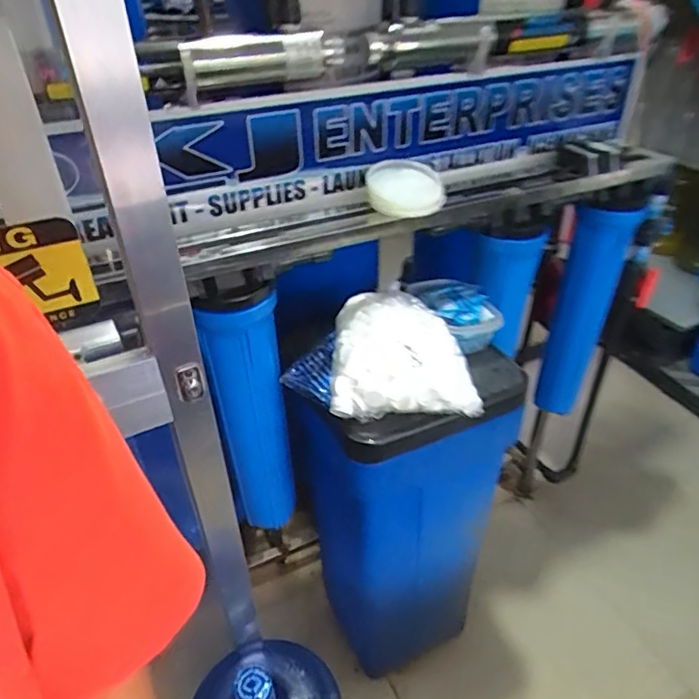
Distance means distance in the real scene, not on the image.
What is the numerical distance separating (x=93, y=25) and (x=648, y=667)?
1.546m

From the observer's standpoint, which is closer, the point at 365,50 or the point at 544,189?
the point at 365,50

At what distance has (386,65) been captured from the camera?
830 mm

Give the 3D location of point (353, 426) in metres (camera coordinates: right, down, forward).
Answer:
(0.006, 0.110, 0.776)

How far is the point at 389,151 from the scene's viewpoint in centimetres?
81.4

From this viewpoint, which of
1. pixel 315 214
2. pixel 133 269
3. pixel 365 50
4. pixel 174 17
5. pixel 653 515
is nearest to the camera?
pixel 133 269

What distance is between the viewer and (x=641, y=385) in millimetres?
1903

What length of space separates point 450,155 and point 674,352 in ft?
4.959

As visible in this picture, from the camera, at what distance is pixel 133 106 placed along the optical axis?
435mm

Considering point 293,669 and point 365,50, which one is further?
point 293,669

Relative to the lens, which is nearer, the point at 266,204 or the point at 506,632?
the point at 266,204

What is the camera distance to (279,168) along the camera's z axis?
0.789 metres

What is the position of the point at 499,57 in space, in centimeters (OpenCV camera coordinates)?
(22.6, -43.9, 81.3)

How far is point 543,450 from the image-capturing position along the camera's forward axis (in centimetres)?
156.3

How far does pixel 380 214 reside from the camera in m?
0.797

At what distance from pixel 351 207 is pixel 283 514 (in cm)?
59.2

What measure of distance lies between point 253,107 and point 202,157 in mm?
99

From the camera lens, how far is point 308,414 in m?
0.849

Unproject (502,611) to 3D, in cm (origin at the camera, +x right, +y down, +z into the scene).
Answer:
(38.4, 65.7, 135.5)

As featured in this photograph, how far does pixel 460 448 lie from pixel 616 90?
65.1 cm

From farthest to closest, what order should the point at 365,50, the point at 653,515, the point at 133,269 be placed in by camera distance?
1. the point at 653,515
2. the point at 365,50
3. the point at 133,269

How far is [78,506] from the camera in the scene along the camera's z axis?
0.242m

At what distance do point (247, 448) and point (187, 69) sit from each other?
56.2cm
